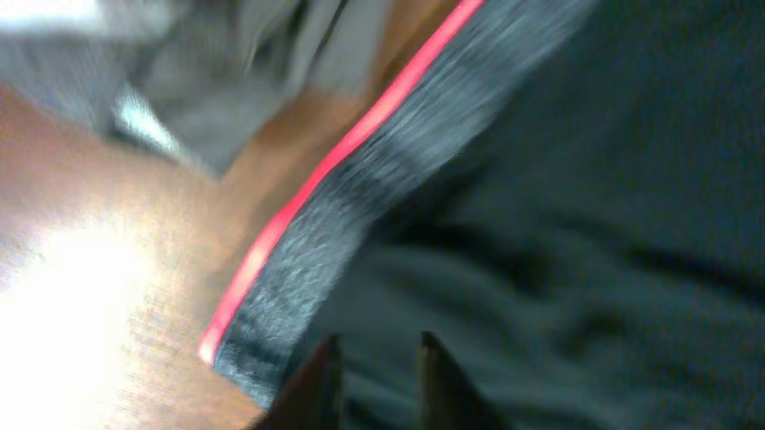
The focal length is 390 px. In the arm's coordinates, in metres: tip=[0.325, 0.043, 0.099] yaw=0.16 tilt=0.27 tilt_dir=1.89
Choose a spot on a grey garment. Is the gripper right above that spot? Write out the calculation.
Grey garment: pixel (184, 90)
Spot straight below the gripper: (391, 240)
Offset right in the image ≈ -0.083 m
Offset up in the image ≈ 0.070 m
Image right, in the arm's axes = (cos(yaw), sin(yaw)) = (cos(0.16), sin(0.16)) = (0.987, 0.159)
Image up, in the arm's axes = (-sin(yaw), cos(yaw)) = (-0.159, 0.987)
Move = offset right × image right + offset up × image up = -0.083 × (0.987, 0.159) + 0.070 × (-0.159, 0.987) = (-0.093, 0.056) m
Goal = tip + move = (0.325, 0.043) + (-0.093, 0.056) = (0.232, 0.099) m
Length of the move = √((-0.093)² + 0.056²) = 0.109 m
Lined up (within 0.02 m)? 0.109 ≥ 0.02, so no
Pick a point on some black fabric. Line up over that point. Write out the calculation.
Black fabric: pixel (569, 255)
Spot straight below the gripper: (391, 240)
Offset right in the image ≈ 0.093 m
Offset up in the image ≈ -0.007 m
Image right, in the arm's axes = (cos(yaw), sin(yaw)) = (cos(0.16), sin(0.16)) = (0.987, 0.159)
Image up, in the arm's axes = (-sin(yaw), cos(yaw)) = (-0.159, 0.987)
Move = offset right × image right + offset up × image up = 0.093 × (0.987, 0.159) + (-0.007) × (-0.159, 0.987) = (0.093, 0.008) m
Goal = tip + move = (0.325, 0.043) + (0.093, 0.008) = (0.418, 0.051) m
Length of the move = √(0.093² + 0.008²) = 0.093 m
Lined up before moving (within 0.02 m)? 0.093 ≥ 0.02, so no
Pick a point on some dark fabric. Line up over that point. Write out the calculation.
Dark fabric: pixel (514, 31)
Spot straight below the gripper: (391, 240)
Offset right in the image ≈ 0.056 m
Offset up in the image ≈ 0.102 m
Image right, in the arm's axes = (cos(yaw), sin(yaw)) = (cos(0.16), sin(0.16)) = (0.987, 0.159)
Image up, in the arm's axes = (-sin(yaw), cos(yaw)) = (-0.159, 0.987)
Move = offset right × image right + offset up × image up = 0.056 × (0.987, 0.159) + 0.102 × (-0.159, 0.987) = (0.039, 0.110) m
Goal = tip + move = (0.325, 0.043) + (0.039, 0.110) = (0.364, 0.153) m
Length of the move = √(0.039² + 0.110²) = 0.117 m
Lined up before moving (within 0.02 m)? 0.117 ≥ 0.02, so no
